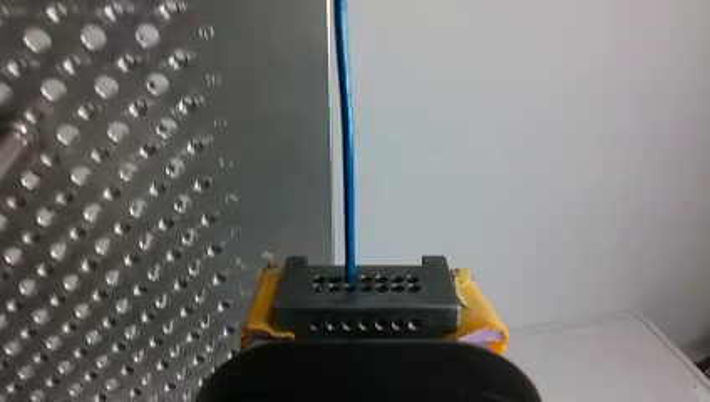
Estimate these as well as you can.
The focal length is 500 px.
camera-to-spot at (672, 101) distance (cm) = 108.4
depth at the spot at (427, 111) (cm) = 96.7
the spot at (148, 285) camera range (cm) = 26.5
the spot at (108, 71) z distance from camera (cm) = 20.4
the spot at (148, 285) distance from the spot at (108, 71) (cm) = 11.3
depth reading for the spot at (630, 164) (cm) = 115.4
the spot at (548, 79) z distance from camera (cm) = 98.7
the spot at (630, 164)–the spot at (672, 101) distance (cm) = 15.6
